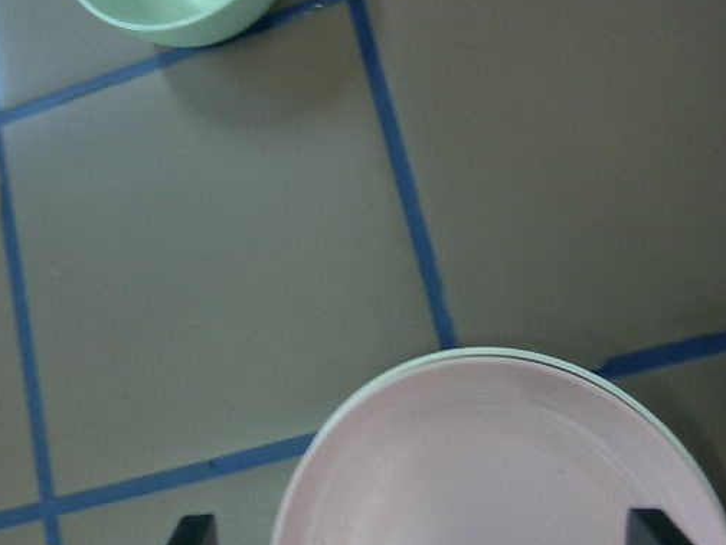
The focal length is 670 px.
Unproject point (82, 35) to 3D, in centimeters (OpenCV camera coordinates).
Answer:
(-17.8, -15.0, 42.7)

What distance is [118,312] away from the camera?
38.7 cm

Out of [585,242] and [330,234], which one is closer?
[585,242]

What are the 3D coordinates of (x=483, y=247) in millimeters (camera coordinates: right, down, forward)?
(63, -13, 348)

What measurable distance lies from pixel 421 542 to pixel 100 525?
0.586 ft

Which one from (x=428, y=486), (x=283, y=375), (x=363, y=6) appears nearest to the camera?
(x=428, y=486)

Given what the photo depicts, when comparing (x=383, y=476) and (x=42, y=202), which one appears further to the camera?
(x=42, y=202)

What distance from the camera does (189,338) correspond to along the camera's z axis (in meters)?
0.374

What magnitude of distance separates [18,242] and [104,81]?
0.370 feet

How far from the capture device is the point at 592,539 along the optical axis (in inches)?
12.05

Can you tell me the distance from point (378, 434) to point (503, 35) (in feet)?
0.732

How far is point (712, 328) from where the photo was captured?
12.47 inches

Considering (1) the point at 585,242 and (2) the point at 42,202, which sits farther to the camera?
(2) the point at 42,202

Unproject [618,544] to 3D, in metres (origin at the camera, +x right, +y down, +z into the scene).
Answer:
(0.117, 0.125, 0.303)

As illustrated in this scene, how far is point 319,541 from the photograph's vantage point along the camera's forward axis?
1.059 feet

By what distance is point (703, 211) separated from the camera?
327mm

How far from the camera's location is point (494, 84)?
362 mm

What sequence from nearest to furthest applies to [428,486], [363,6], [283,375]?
[428,486] < [283,375] < [363,6]

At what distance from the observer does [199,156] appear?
1.290 feet

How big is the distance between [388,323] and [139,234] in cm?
15.8

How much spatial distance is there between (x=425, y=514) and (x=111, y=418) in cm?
18.3

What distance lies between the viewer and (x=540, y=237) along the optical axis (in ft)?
1.122

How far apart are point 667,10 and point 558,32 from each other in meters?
0.056
